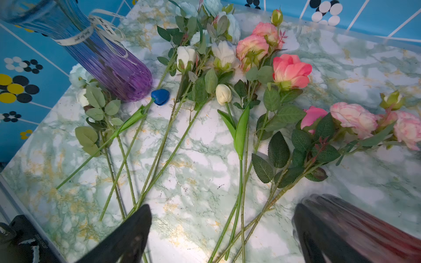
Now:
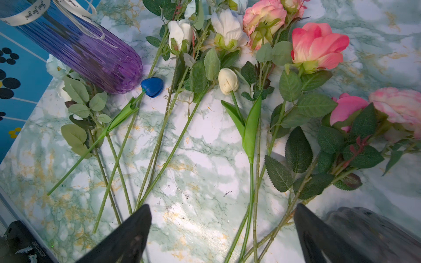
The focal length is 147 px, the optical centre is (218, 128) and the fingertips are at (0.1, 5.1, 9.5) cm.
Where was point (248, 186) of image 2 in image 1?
[237, 180]
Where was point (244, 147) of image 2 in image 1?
[235, 147]
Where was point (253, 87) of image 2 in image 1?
[243, 100]
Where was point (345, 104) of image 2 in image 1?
[311, 114]
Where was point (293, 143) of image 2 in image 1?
[275, 144]
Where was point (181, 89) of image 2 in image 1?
[185, 99]
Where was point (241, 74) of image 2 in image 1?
[234, 89]
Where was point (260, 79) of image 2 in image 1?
[249, 93]
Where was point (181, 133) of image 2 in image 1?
[182, 136]
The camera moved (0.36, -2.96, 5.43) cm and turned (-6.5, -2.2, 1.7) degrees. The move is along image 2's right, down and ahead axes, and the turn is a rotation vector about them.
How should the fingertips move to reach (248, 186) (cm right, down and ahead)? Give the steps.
Match in image 1: (237, 180)
Lens distortion: small
With the camera's turn undone = (237, 180) rotated by (6.5, 2.2, -1.7) degrees = (243, 161)
Parallax in y = 161 - 186 = -25 px
Pixels from centre = 161 - 128 = 33 px
Depth = (focal length * move down - pixels from centre * move ahead) / parallax = (147 * (-2.96) - 33 * 5.43) / (-25) = (-435.12 - 179.19) / (-25) = -614.31 / (-25) = 24.6 cm
Right of the camera: about 4.9 cm
Down from the camera: about 9.0 cm
From the fingertips = (right, down, depth) - fingertips = (4.9, 9.0, 24.6) - (0.1, 5.1, 9.5) = (4.8, 3.9, 15.1) cm
Between the fingers? no
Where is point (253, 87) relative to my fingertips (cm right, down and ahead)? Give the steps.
Match in image 1: (243, 100)
Lens distortion: small
With the camera's turn undone = (243, 100) rotated by (6.5, 2.2, -1.7) degrees = (249, 81)
Parallax in y = 81 - 87 = -6 px, too small to triangulate
Depth: about 26.4 cm
Right of the camera: about 6.3 cm
Down from the camera: about -6.8 cm
From the fingertips = (right, down, depth) - fingertips = (6.3, -6.8, 26.4) - (0.1, 5.1, 9.5) = (6.2, -11.9, 16.9) cm
Between the fingers? no
